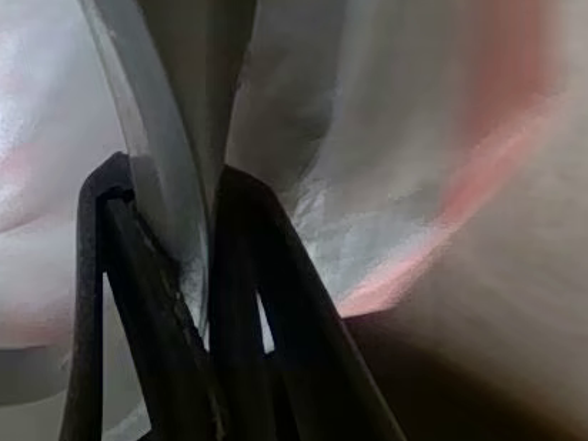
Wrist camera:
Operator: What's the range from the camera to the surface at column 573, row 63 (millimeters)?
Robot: 440 millimeters
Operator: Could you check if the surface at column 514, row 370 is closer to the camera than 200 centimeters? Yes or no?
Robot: yes
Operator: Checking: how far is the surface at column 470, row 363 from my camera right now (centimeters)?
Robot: 65.9 centimeters
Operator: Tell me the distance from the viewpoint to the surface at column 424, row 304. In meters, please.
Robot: 0.634 meters
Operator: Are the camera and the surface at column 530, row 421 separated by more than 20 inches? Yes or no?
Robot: yes
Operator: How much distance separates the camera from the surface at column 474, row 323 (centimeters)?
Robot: 62.3 centimeters
